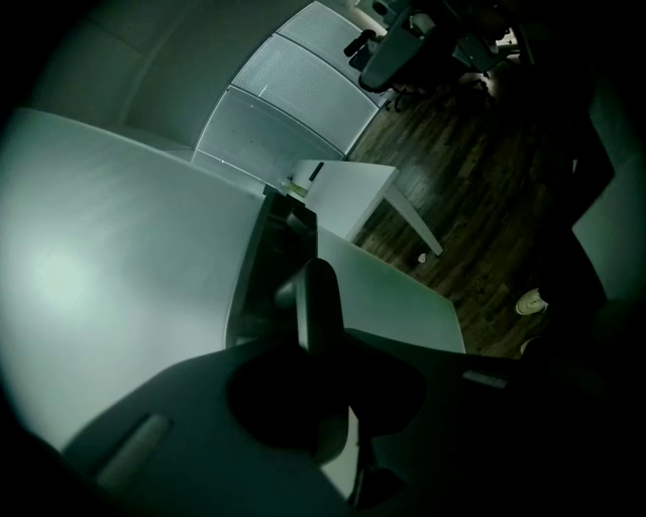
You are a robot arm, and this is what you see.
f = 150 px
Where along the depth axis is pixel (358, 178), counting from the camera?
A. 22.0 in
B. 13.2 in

A

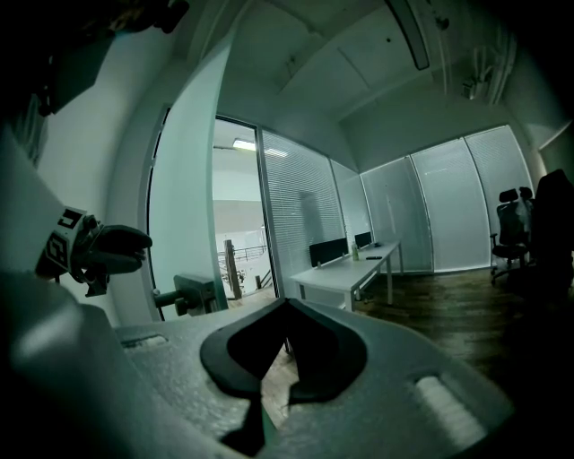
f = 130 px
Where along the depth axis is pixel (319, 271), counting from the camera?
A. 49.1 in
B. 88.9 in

A

